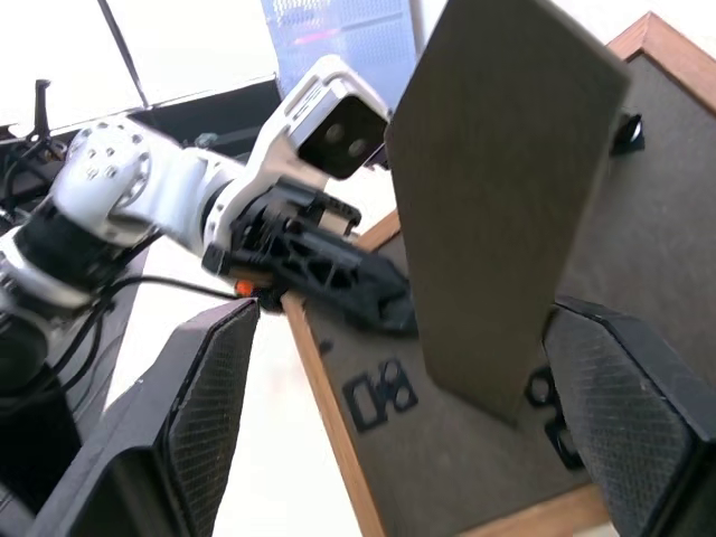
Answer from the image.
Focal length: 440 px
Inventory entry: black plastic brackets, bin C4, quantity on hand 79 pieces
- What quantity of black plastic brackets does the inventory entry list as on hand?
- The entry lists 79 pieces on hand.
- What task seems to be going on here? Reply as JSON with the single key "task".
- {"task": "handling a flat dark panel above a wood-framed board with small black parts on it"}
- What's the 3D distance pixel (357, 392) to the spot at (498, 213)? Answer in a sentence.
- My estimate is 11.0 cm.
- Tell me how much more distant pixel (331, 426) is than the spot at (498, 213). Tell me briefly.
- by 8.9 cm
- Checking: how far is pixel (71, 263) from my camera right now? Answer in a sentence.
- The camera is 25.2 cm from pixel (71, 263).
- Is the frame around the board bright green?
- No, the frame is a brown wood colour.
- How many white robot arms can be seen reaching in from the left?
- One white robot arm is reaching in from the left.
